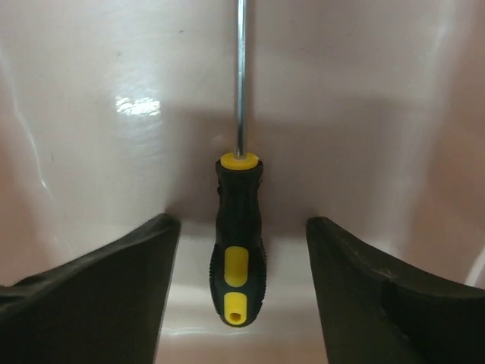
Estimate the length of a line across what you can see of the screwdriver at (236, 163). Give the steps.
Actual span: about 1.7 cm
Opposite edges: (216, 163), (262, 163)
Span in pixels = 262 - 216 = 46 px
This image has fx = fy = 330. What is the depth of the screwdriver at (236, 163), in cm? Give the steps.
Distance = focal length * actual span / span in pixels = 330 * 1.7 / 46 = 12.2 cm
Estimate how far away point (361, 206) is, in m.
0.14
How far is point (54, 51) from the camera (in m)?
0.11
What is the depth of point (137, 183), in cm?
13.3
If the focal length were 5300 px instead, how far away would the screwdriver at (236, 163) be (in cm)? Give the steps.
Distance = focal length * actual span / span in pixels = 5300 * 1.7 / 46 = 195.9 cm
